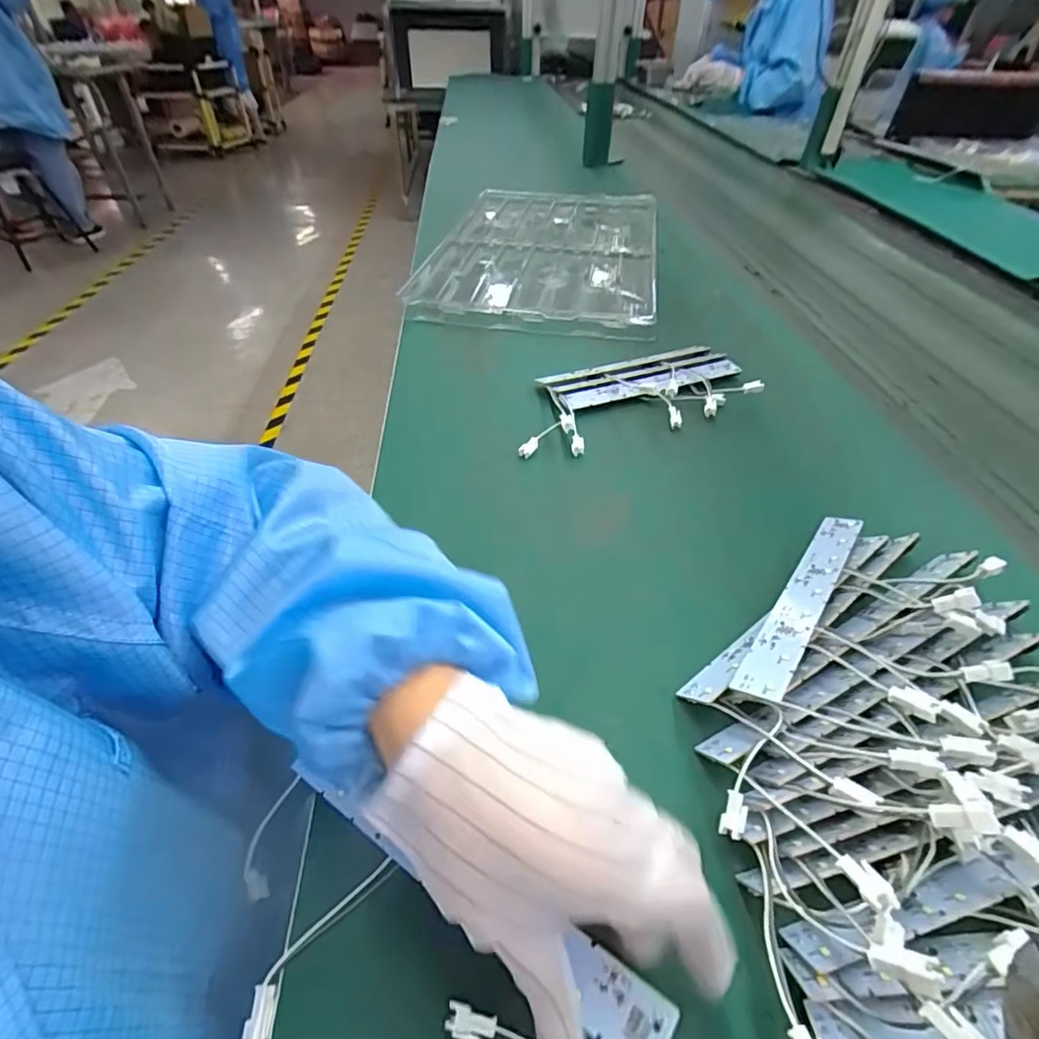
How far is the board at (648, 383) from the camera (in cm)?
52.8
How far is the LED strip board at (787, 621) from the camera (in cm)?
32.4
